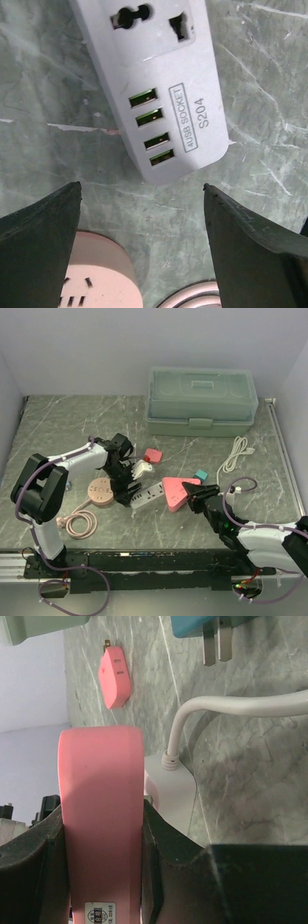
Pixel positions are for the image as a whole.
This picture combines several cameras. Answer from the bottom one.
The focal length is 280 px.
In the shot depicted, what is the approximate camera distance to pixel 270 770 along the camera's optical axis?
14.1 cm

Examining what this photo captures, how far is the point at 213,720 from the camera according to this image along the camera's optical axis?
0.570 feet

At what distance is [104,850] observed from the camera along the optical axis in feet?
0.342

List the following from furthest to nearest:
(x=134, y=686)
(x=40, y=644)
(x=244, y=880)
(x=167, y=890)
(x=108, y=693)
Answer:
(x=40, y=644), (x=108, y=693), (x=134, y=686), (x=167, y=890), (x=244, y=880)

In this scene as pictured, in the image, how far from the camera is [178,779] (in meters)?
0.208

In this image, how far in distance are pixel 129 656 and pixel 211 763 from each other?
0.154m

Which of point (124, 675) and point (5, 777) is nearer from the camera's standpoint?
point (124, 675)

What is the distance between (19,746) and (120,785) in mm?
897

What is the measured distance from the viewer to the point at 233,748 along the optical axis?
16.3 cm

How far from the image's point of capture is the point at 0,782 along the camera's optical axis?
0.816 metres

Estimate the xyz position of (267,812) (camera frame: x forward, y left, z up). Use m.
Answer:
(0.149, -0.057, -0.021)

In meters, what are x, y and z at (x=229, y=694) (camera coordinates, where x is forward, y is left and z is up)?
(0.155, -0.040, 0.041)

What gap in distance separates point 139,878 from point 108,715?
0.327 m

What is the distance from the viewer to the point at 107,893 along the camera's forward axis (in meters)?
0.109

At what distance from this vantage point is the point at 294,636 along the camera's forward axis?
0.371 feet

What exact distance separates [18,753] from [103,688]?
662mm

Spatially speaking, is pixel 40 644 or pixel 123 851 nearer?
pixel 123 851
